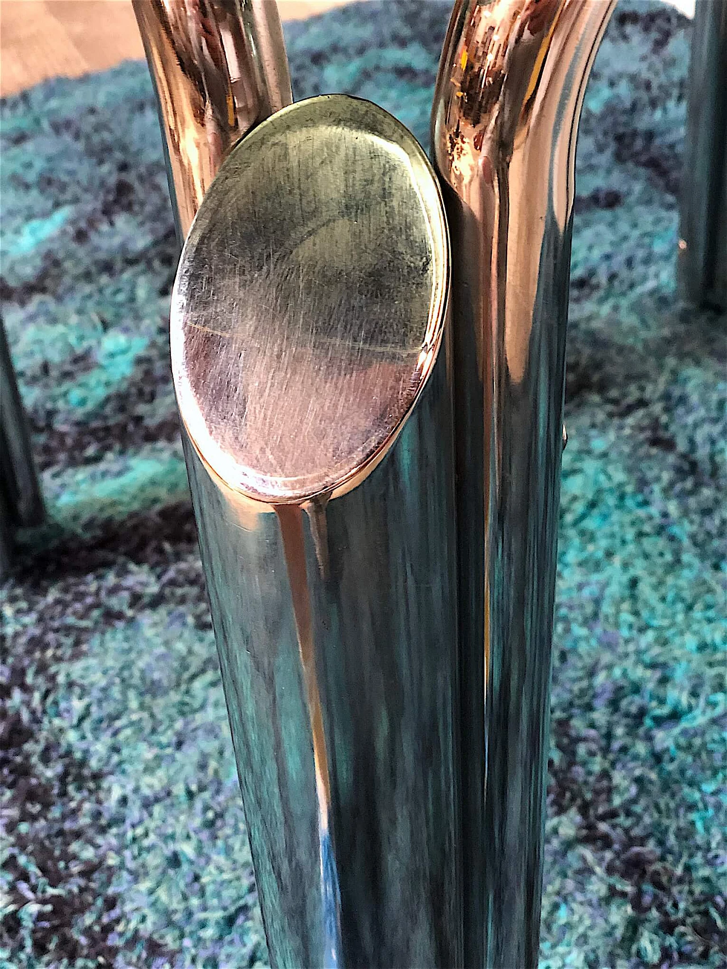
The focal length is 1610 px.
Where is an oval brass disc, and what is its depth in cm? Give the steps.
Location: (308, 299)
Edges: (264, 499), (352, 98)
Size in pixels = √((352 − 264)² + (499 − 98)²) = 411 px
True size ≈ 7.3 cm
Distance from the camera = focal length × true size ÷ size in pixels = 1610 × 7.3 ÷ 411 = 28.6 cm
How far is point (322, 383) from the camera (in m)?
0.282
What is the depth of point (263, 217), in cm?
29.3
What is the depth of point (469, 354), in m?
0.302
